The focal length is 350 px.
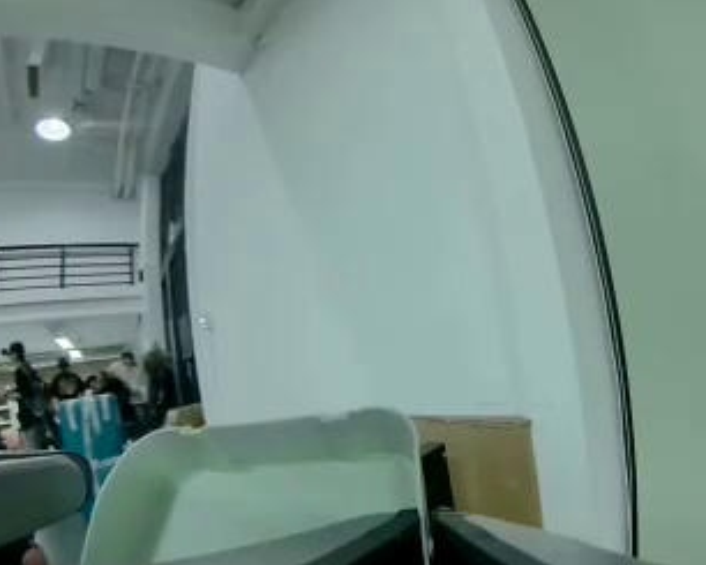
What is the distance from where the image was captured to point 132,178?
6243mm

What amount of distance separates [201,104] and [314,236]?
213.3 centimetres

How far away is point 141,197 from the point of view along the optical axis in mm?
5972

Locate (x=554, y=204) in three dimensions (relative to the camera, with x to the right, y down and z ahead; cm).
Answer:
(32.9, -14.0, 51.3)

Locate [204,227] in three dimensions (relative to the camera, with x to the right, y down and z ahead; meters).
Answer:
(-0.927, -0.351, 2.168)

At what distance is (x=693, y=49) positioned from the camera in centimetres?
42.5

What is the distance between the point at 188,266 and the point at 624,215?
2.62m

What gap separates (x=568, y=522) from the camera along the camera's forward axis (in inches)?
15.93

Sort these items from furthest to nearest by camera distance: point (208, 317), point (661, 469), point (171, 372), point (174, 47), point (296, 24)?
point (171, 372) → point (208, 317) → point (174, 47) → point (296, 24) → point (661, 469)

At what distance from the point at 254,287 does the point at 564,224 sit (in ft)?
4.05

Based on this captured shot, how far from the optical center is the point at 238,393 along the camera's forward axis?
167.8 centimetres

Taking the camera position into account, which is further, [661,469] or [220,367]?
[220,367]

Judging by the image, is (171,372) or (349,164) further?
(171,372)

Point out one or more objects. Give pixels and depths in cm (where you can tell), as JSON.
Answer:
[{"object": "dish", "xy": [252, 487]}, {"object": "cardboard sheet", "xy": [490, 469], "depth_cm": 52.6}]

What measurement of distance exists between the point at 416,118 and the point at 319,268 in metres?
0.51

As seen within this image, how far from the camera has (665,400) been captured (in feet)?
1.48

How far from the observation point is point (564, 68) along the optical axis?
2.165ft

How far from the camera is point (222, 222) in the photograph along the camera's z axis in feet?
6.10
